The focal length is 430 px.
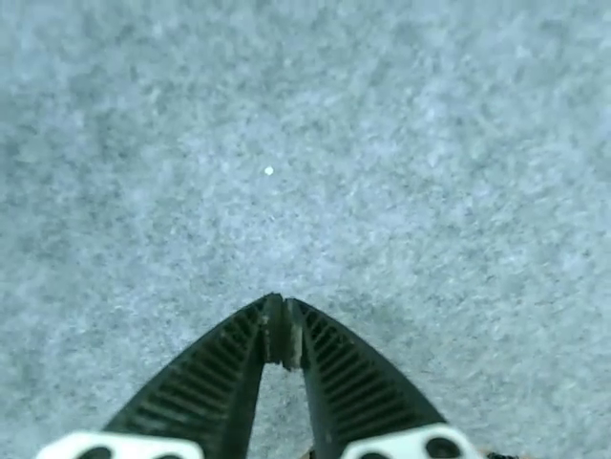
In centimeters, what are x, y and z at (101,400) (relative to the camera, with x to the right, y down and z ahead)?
(-7.8, 6.1, 15.5)

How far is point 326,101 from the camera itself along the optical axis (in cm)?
10.9

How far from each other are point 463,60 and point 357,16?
27 millimetres

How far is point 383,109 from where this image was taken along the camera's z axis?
0.109m

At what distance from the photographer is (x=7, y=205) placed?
12.5cm

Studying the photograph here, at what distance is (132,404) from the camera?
0.279 feet

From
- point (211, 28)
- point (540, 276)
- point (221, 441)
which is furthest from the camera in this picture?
point (540, 276)

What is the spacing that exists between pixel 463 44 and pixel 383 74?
0.064ft

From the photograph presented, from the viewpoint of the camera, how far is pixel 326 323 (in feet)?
0.366

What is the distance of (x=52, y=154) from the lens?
0.385ft

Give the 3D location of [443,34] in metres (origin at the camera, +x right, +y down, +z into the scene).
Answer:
(0.029, -0.046, 0.102)

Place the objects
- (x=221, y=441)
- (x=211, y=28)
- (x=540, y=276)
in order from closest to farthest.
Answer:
(x=221, y=441) → (x=211, y=28) → (x=540, y=276)

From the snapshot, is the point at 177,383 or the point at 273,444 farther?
the point at 273,444

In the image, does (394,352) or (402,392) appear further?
(394,352)

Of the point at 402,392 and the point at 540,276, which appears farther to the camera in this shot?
the point at 540,276

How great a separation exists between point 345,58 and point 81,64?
0.214ft

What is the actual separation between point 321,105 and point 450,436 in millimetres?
79

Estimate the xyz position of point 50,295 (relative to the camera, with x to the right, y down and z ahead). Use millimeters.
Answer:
(-98, 24, 158)

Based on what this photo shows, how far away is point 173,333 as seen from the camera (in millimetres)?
142

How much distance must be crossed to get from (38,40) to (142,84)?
1.05 inches

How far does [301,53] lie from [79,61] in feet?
0.181

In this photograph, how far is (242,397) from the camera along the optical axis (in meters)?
0.091

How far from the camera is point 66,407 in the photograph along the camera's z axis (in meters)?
0.157
